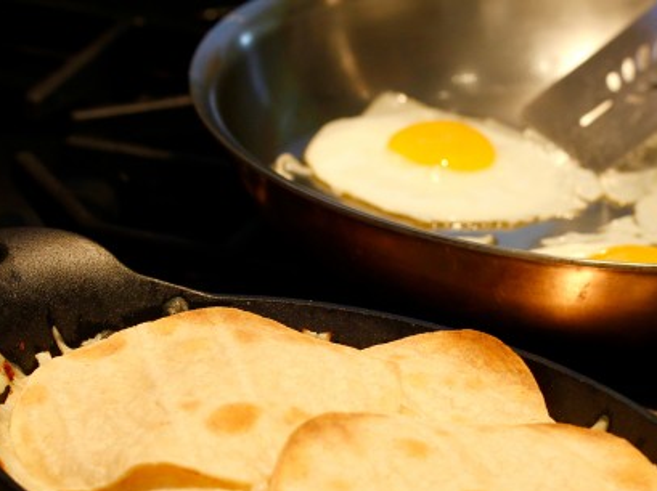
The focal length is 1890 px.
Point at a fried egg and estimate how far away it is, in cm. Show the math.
Position in the image: (445, 167)
Edges: (307, 145), (596, 193)
Size in pixels = sqrt((596 - 307)^2 + (193 - 145)^2) = 293 px
Physical size ≈ 11.9 cm
Distance = focal length * physical size / size in pixels = 1890 * 11.9 / 293 = 76.8 cm
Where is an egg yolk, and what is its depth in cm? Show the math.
Position in the image: (444, 145)
Edges: (391, 137), (493, 153)
Size in pixels = sqrt((493 - 391)^2 + (153 - 137)^2) = 103 px
Physical size ≈ 4.3 cm
Distance = focal length * physical size / size in pixels = 1890 * 4.3 / 103 = 78.9 cm
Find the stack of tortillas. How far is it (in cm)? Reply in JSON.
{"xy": [339, 467], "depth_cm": 47.0}
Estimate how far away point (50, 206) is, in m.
0.72
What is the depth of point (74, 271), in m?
0.54
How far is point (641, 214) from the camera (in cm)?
74.0
